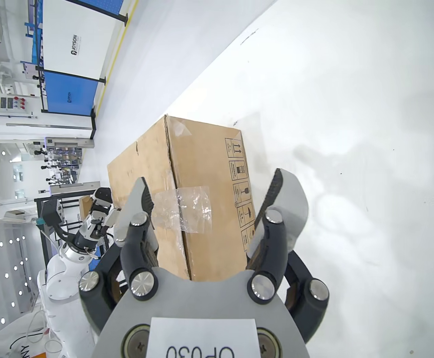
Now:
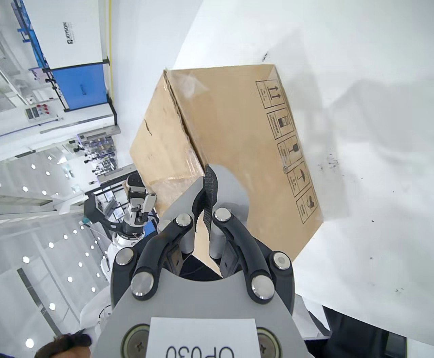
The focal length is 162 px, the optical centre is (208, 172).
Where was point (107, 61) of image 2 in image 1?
[104, 81]
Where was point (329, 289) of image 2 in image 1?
hidden
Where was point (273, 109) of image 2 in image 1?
[234, 159]
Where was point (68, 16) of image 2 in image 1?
[80, 31]
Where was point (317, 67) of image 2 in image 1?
[266, 139]
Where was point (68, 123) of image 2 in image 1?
[40, 124]
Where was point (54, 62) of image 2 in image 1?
[49, 64]
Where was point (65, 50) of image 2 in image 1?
[66, 58]
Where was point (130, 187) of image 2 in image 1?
[96, 200]
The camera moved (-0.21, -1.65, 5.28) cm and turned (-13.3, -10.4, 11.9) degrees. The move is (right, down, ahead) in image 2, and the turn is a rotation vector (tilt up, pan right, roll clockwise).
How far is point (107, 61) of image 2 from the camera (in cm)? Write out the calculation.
Match in image 1: (104, 81)
Lens distortion: too large to triangulate
Estimated depth ≈ 307.3 cm
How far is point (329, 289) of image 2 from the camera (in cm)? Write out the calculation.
Match in image 1: hidden, so can't triangulate
Estimated depth ≈ 27.1 cm
